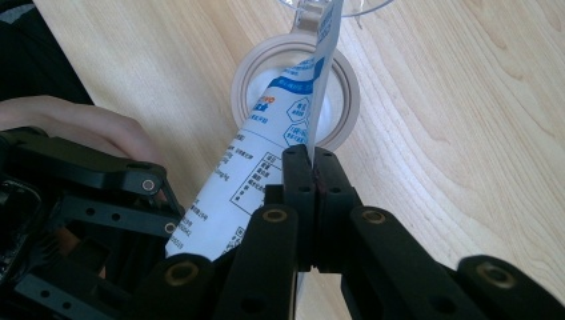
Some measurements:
Q: the camera and the surface at (171, 167) more than 40 cm apart?
A: No.
Q: If I'm looking through this camera, how far away is the surface at (223, 19)? Use centimetres. Roughly is fine. Reply in plain English.
A: The depth is 26 cm.
Q: Quick one: the small round jar at pixel (253, 88) nearer the lens than the surface at (468, 198)?
A: Yes.
Q: Less than 40 cm from the camera: is that where the surface at (201, 160) is?
A: Yes.
Q: Length of the straight line joining the surface at (201, 160) and the surface at (468, 198)? Use centimetres. Roughly is fine. Reply in plain English.
A: My estimate is 25 cm.
